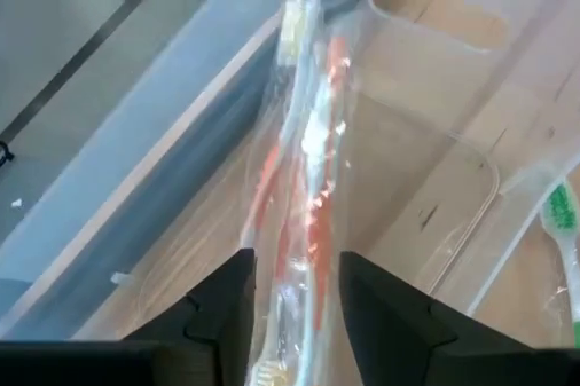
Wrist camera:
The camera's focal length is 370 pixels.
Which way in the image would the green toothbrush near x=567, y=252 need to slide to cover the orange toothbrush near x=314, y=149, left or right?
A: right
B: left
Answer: B
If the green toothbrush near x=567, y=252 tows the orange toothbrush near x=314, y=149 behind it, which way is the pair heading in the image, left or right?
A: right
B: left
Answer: A
